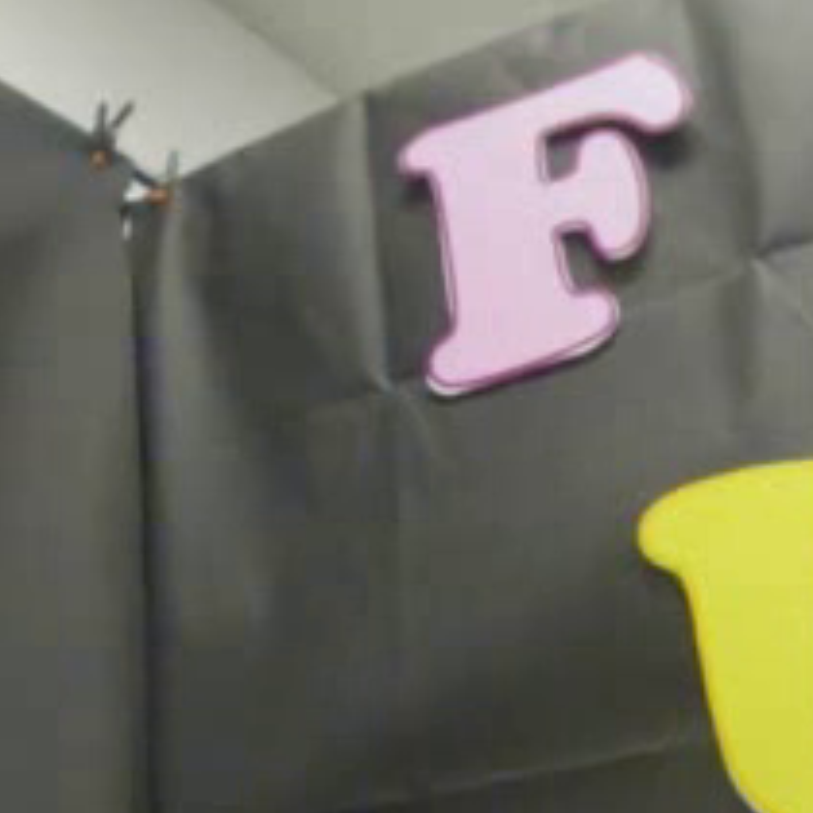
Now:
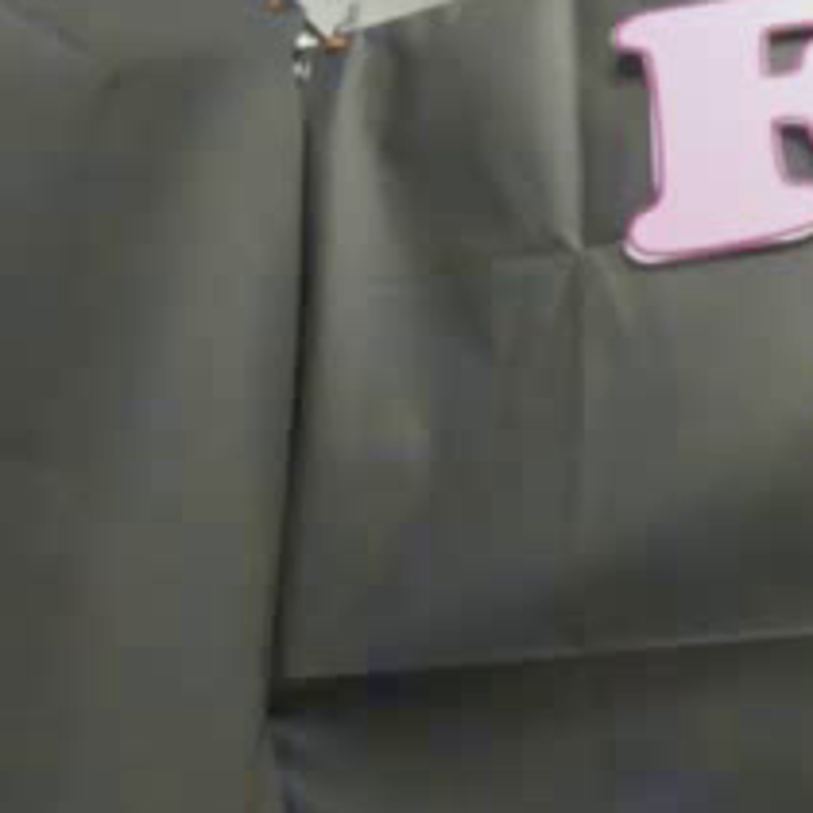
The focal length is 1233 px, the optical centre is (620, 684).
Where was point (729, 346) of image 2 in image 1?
[534, 468]
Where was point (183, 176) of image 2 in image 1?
[11, 359]
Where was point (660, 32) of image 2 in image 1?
[442, 150]
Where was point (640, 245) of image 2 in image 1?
[440, 377]
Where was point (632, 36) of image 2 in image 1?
[418, 158]
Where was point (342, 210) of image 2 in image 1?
[173, 370]
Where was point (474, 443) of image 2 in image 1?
[311, 589]
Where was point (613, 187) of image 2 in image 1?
[412, 319]
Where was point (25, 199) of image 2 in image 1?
out of view
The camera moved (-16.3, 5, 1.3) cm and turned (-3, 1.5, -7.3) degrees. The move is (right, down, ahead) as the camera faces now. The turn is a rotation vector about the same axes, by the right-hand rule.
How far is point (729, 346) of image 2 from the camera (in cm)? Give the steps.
Same point in image 1: (534, 468)
Lens distortion: too large to triangulate
Depth: about 100.1 cm
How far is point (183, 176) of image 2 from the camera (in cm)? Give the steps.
Same point in image 1: (11, 359)
Lens distortion: too large to triangulate
Depth: about 103.4 cm
